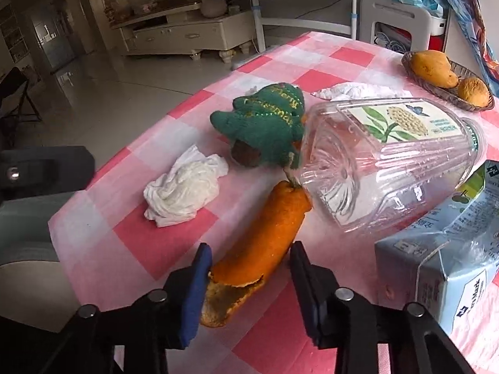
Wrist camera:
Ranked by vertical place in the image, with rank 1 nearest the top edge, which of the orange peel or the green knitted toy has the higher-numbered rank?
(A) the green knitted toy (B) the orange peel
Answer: (B)
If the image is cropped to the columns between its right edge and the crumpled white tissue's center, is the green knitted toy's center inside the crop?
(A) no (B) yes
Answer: (B)
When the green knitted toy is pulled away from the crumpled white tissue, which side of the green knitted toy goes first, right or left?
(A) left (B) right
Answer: (B)
